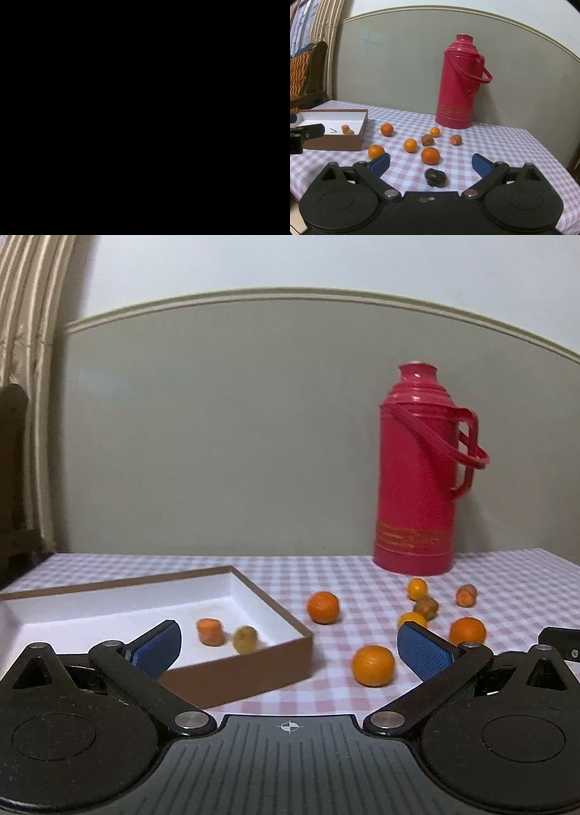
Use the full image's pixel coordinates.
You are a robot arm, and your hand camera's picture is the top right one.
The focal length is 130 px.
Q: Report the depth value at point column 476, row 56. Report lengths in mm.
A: 416 millimetres
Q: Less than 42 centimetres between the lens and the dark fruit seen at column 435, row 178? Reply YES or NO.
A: YES
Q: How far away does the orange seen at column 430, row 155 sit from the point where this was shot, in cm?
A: 28.4 centimetres
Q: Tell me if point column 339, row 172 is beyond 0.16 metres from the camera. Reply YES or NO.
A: NO
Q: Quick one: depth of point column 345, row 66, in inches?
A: 26.1 inches
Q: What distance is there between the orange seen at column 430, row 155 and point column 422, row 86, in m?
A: 0.428 metres
